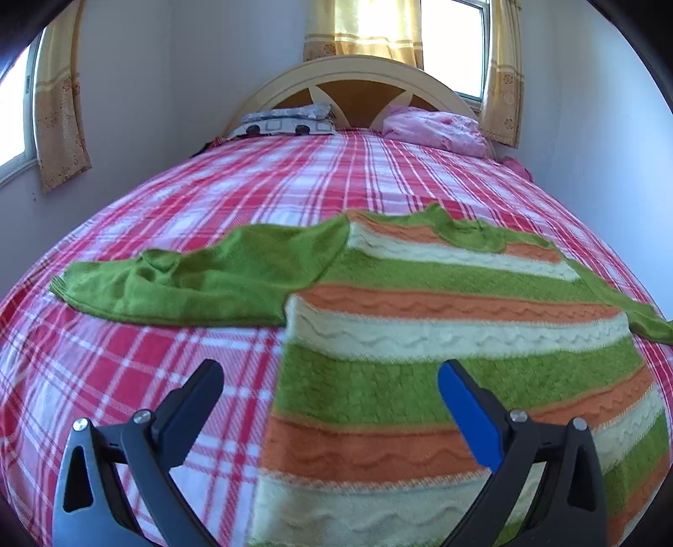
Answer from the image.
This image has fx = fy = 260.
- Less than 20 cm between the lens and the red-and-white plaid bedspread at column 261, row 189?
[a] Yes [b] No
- b
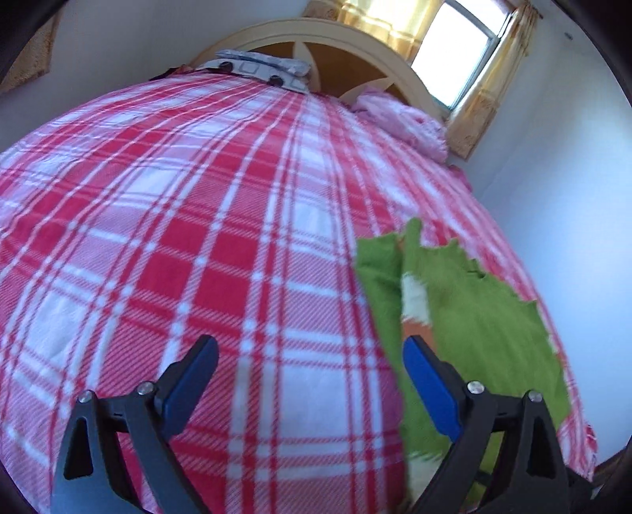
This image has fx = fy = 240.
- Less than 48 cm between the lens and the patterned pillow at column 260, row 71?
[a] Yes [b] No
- b
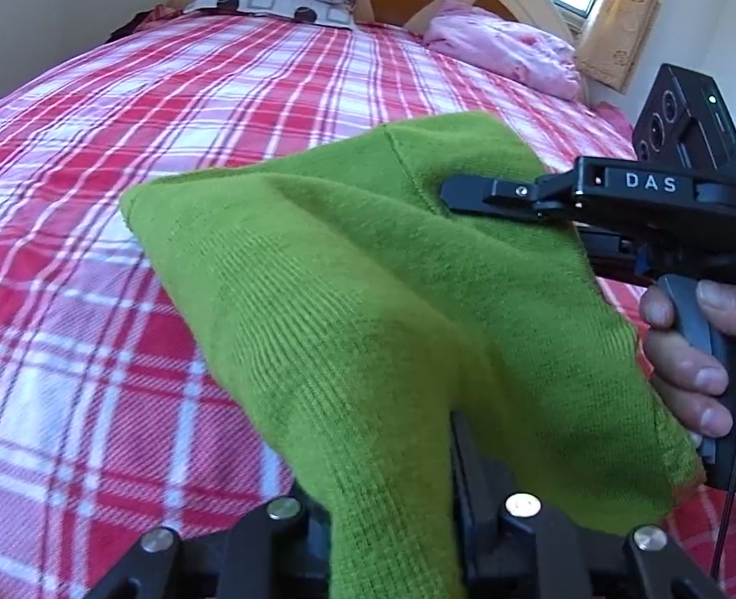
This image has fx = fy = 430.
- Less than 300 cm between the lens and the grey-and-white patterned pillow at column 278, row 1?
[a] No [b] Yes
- b
